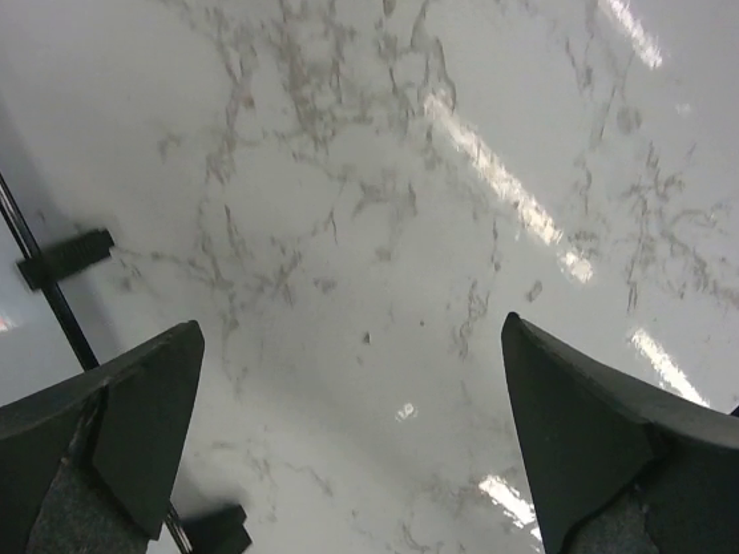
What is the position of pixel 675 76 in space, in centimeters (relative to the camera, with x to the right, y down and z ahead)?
(14.7, -9.7, 25.0)

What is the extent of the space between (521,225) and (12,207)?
220 millimetres

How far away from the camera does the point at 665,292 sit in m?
0.274

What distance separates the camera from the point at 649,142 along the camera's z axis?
10.03 inches

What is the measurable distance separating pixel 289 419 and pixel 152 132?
147 millimetres

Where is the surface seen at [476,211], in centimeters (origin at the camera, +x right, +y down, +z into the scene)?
(5.1, -3.1, 24.9)

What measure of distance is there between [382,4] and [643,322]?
205 mm

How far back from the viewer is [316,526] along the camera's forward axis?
27.1cm

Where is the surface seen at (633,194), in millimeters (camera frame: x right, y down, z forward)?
(131, -41, 259)

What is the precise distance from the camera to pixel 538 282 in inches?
10.29

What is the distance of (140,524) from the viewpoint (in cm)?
10.7

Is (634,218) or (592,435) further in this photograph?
(634,218)

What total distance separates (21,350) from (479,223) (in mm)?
200

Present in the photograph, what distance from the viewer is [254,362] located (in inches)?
9.74

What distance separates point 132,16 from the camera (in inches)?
8.19

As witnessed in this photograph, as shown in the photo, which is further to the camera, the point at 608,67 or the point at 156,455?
the point at 608,67

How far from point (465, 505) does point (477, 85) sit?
0.704ft

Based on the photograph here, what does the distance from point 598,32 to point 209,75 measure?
0.584 feet

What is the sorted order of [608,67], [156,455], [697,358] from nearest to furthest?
[156,455] → [608,67] → [697,358]

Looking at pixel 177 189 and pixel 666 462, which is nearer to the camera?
pixel 666 462

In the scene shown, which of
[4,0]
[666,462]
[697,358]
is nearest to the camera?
[666,462]

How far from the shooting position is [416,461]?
0.272 metres

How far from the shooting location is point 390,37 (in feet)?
0.741
